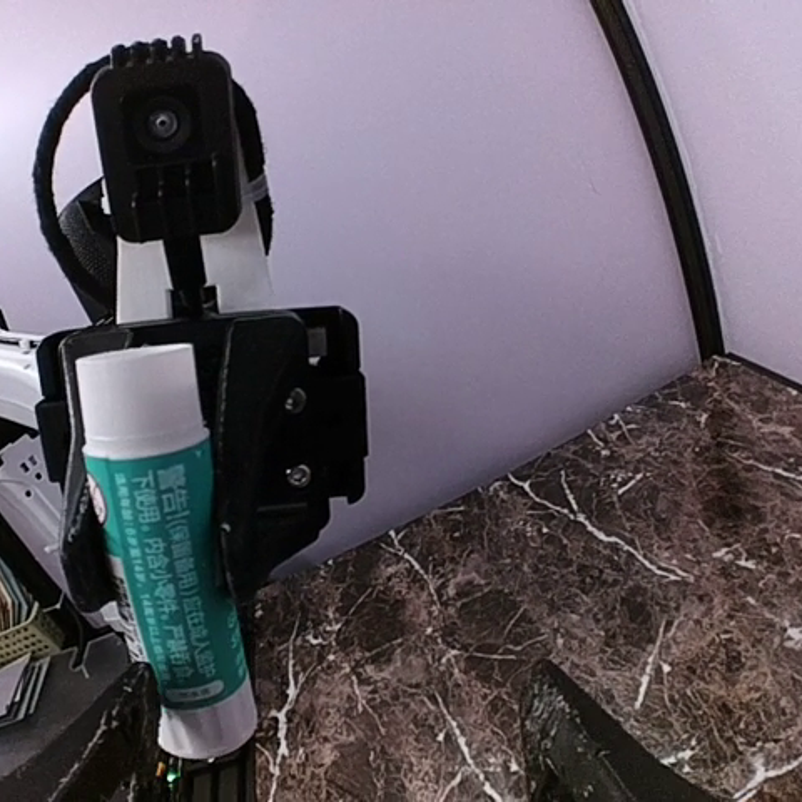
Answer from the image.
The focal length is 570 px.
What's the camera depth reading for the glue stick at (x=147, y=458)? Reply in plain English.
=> The camera is separated from the glue stick at (x=147, y=458) by 8.8 centimetres.
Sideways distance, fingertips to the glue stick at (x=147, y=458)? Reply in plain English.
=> The left/right gap between the gripper fingers and the glue stick at (x=147, y=458) measures 3.1 centimetres to the left.
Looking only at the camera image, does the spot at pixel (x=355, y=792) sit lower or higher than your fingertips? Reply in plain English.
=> In the camera image, the spot at pixel (x=355, y=792) appears lower than the fingertips.
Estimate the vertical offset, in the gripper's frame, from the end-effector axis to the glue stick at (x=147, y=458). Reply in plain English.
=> To bring the jaws onto the glue stick at (x=147, y=458) vertically in the wrist view, the gripper should travel 4.1 centimetres up.
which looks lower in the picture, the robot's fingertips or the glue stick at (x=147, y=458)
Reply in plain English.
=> In the picture, the robot's fingertips appear lower than the glue stick at (x=147, y=458).
